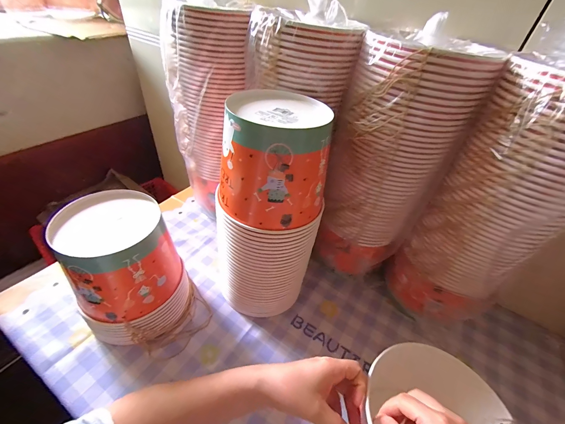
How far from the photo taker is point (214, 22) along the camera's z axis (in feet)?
1.323

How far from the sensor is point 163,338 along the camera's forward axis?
437 millimetres

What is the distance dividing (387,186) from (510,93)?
6.62 inches

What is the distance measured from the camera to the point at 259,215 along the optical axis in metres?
0.328

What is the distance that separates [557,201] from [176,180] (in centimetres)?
121.6

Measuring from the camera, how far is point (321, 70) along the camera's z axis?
35.2 cm

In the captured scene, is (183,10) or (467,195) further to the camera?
(183,10)

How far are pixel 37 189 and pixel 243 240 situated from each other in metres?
0.885

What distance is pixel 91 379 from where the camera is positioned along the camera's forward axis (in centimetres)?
38.1

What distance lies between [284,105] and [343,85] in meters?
0.096

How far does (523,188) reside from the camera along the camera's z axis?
0.292m

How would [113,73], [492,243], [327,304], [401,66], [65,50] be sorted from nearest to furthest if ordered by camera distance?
[401,66] < [492,243] < [327,304] < [65,50] < [113,73]

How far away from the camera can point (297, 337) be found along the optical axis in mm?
464

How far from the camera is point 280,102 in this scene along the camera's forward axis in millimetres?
355

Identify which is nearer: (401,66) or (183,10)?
(401,66)

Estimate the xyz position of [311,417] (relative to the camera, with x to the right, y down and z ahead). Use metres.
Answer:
(0.029, 0.207, 0.262)

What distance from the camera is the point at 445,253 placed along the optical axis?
0.393 meters

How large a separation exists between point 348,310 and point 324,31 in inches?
18.72

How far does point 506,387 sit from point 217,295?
0.537m

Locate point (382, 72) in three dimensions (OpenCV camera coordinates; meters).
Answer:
(0.120, -0.167, 0.312)

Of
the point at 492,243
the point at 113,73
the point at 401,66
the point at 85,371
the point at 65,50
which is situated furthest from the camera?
the point at 113,73

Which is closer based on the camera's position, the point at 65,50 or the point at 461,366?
the point at 461,366

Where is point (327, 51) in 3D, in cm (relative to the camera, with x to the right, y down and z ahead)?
(6.0, -21.2, 34.3)
